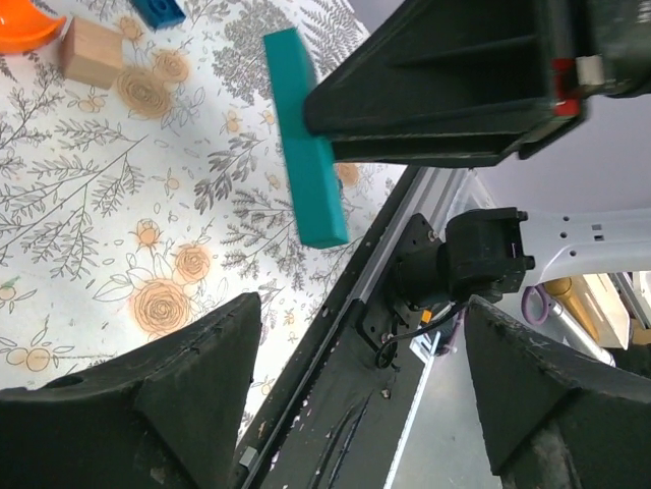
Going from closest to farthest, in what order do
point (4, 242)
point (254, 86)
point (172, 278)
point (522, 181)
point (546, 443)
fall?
point (546, 443), point (4, 242), point (172, 278), point (254, 86), point (522, 181)

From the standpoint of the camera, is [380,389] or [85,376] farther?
[380,389]

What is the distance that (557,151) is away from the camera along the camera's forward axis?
64.4cm

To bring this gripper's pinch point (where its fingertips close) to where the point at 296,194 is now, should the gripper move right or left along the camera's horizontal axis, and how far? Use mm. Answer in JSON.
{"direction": "left", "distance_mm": 21}

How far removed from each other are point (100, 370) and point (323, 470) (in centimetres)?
32.8

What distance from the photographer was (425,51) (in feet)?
0.477

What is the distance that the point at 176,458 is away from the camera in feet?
0.291

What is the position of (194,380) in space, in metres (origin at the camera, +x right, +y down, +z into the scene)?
(-0.028, 0.030, 0.097)

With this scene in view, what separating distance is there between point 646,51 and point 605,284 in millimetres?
859

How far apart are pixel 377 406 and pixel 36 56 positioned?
15.48 inches

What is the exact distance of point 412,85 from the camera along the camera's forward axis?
14.5 centimetres

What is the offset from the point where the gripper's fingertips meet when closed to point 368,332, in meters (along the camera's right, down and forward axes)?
(0.033, 0.068, 0.286)

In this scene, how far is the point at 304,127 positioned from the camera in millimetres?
148

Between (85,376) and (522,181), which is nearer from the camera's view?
(85,376)

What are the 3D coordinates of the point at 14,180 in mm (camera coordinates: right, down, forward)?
(-190, -39, 285)

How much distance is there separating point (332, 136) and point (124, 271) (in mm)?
221

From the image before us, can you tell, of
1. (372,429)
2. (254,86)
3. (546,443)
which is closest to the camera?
(546,443)

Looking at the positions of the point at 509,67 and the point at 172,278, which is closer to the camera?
the point at 509,67

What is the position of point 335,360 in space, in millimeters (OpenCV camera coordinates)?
(10, 108, 407)

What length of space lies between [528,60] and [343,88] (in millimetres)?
61

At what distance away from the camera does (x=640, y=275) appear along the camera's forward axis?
1.135m

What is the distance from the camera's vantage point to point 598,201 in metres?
0.663

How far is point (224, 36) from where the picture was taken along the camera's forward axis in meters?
0.436

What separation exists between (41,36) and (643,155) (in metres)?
0.707

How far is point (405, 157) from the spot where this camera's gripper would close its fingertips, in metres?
0.065

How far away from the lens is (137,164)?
1.115 feet

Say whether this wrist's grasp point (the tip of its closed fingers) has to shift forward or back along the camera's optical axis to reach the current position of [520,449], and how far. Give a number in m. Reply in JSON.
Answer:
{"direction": "back", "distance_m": 0.057}
